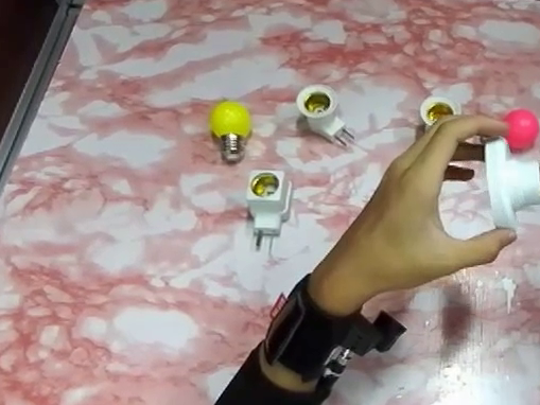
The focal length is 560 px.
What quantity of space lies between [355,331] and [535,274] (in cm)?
25.7

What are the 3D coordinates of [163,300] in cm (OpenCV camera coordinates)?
(-10.4, 10.1, 62.0)

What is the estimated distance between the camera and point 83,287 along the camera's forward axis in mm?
646

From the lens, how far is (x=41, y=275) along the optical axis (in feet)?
2.173

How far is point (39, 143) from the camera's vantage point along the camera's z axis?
742mm

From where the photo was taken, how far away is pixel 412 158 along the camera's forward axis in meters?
0.379

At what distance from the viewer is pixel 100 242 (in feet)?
2.191

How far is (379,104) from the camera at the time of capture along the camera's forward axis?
2.219 feet

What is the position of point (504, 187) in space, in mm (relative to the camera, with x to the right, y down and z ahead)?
(161, -11, 366)

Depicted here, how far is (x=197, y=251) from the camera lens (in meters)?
0.639

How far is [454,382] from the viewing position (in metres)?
0.514

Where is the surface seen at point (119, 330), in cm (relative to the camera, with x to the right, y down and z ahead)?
(-14.4, 12.9, 61.5)

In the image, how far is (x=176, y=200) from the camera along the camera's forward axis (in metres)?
0.673
